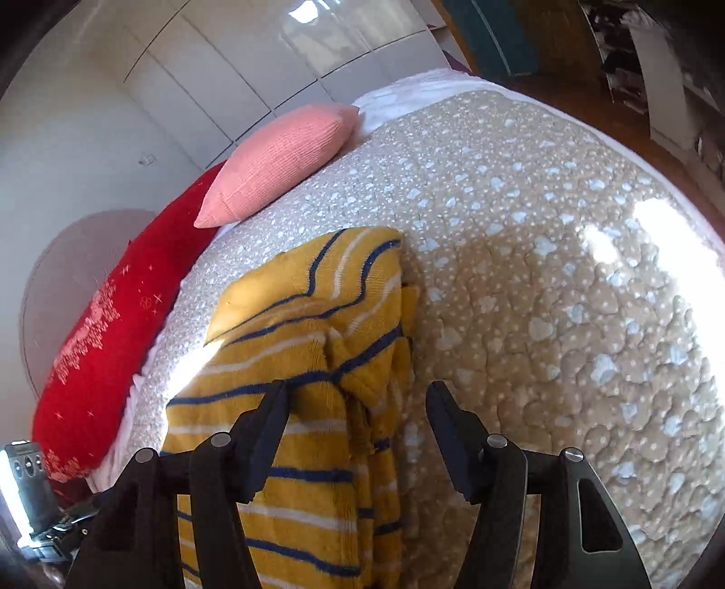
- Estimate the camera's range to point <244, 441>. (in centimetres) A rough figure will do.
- 7 centimetres from the camera.
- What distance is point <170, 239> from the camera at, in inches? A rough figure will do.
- Around 26 inches.
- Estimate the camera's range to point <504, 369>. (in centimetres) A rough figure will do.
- Roughly 14 centimetres from the viewpoint.
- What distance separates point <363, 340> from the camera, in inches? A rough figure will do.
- Maybe 6 inches.
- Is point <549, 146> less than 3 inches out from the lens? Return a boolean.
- False
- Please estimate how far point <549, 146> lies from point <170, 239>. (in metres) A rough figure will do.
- Just about 0.88 metres.
